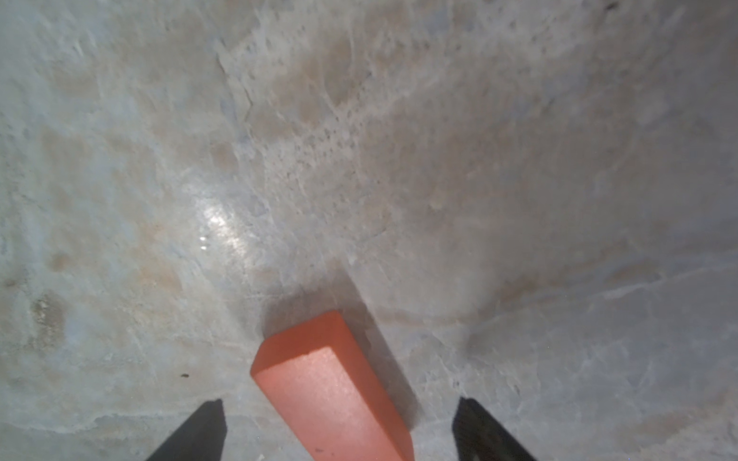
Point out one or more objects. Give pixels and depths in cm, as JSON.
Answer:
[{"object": "red-orange brick", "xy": [333, 404], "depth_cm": 9.6}]

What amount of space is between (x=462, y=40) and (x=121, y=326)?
134mm

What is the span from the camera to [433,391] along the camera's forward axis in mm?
115

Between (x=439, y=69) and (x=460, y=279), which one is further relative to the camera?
(x=460, y=279)

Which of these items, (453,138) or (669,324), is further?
(669,324)

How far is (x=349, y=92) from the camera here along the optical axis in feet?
0.258

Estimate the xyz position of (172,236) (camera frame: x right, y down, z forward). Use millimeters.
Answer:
(-61, 2, 93)

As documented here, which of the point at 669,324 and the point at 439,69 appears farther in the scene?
the point at 669,324

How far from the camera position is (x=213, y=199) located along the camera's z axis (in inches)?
3.48

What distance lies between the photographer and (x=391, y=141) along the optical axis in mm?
83

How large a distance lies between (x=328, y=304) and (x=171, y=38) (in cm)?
7.9

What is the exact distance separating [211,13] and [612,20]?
0.292 ft

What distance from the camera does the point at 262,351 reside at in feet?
0.323

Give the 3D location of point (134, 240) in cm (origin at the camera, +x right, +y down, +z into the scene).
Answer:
(-7.4, 0.3, 9.3)

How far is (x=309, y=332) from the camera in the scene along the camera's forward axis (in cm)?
9.6

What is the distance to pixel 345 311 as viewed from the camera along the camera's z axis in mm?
102

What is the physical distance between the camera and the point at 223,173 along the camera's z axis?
86 millimetres

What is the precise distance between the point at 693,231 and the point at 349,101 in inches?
3.77
